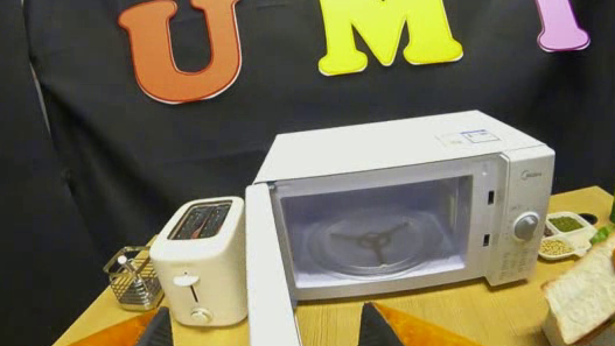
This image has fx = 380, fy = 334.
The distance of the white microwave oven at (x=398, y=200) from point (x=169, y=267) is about 410 millimeters.
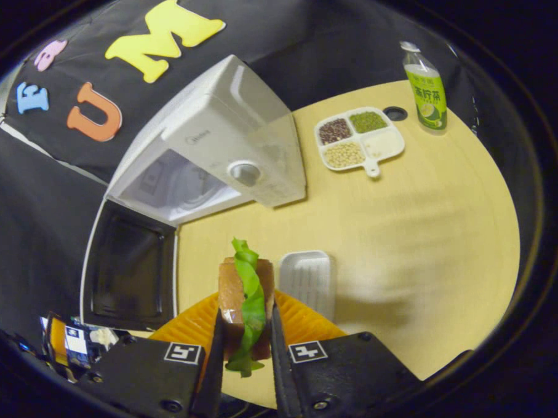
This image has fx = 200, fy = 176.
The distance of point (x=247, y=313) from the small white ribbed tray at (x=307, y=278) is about 183 millimeters.
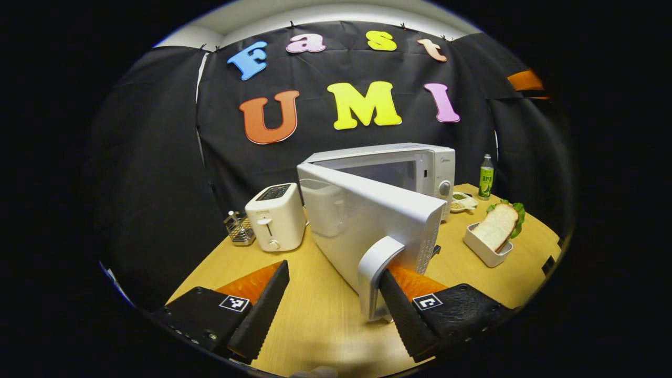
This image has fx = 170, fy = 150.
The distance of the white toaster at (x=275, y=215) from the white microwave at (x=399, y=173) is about 379 millimeters.
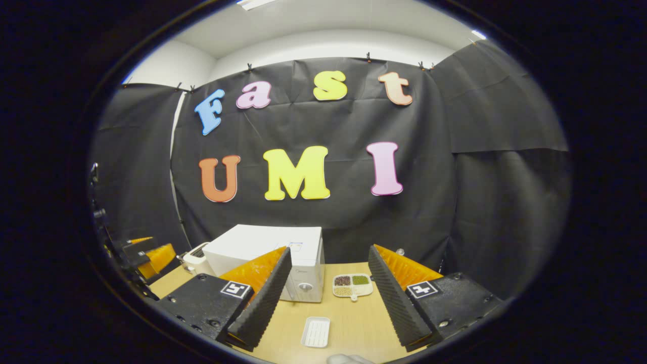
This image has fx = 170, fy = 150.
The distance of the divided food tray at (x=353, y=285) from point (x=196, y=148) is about 1258 millimeters.
